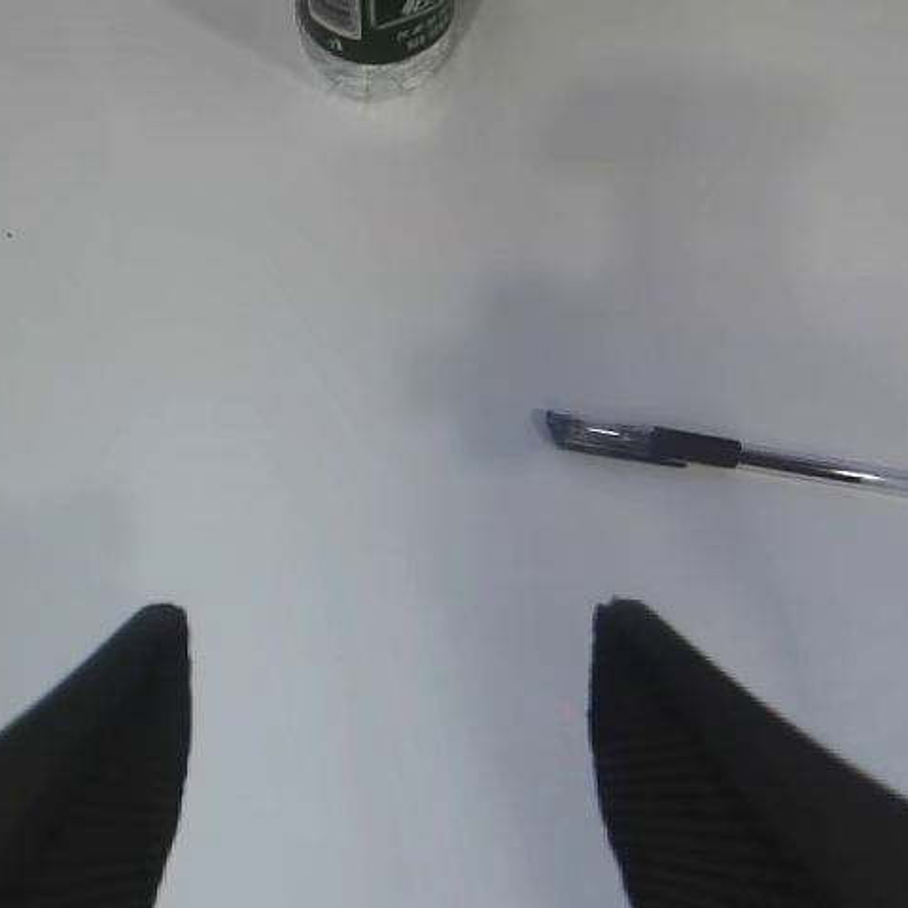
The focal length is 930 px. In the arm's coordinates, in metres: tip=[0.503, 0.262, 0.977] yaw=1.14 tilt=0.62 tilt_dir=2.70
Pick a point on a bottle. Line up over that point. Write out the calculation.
Bottle: pixel (375, 48)
Spot straight below the gripper: (378, 665)
Error right in the image ≈ -0.003 m
Error up in the image ≈ 0.214 m
Image right, in the arm's axes = (cos(yaw), sin(yaw)) = (cos(1.14), sin(1.14)) = (0.418, 0.909)
Image up, in the arm's axes = (-sin(yaw), cos(yaw)) = (-0.909, 0.418)
Move = error right × image right + error up × image up = -0.003 × (0.418, 0.909) + 0.214 × (-0.909, 0.418) = (-0.196, 0.087) m
New position = tip + move = (0.503, 0.262) + (-0.196, 0.087) = (0.307, 0.349) m
Distance to move = √((-0.196)² + 0.087²) = 0.214 m
Lined up to begin with (within 0.02 m)? 0.214 ≥ 0.02, so no
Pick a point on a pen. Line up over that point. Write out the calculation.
Pen: pixel (661, 445)
Spot straight below the gripper: (378, 665)
Error right in the image ≈ 0.099 m
Error up in the image ≈ 0.075 m
Image right, in the arm's axes = (cos(yaw), sin(yaw)) = (cos(1.14), sin(1.14)) = (0.418, 0.909)
Image up, in the arm's axes = (-sin(yaw), cos(yaw)) = (-0.909, 0.418)
Move = error right × image right + error up × image up = 0.099 × (0.418, 0.909) + 0.075 × (-0.909, 0.418) = (-0.027, 0.121) m
New position = tip + move = (0.503, 0.262) + (-0.027, 0.121) = (0.476, 0.383) m
Distance to move = √((-0.027)² + 0.121²) = 0.124 m
Lined up to begin with (within 0.02 m)? 0.124 ≥ 0.02, so no
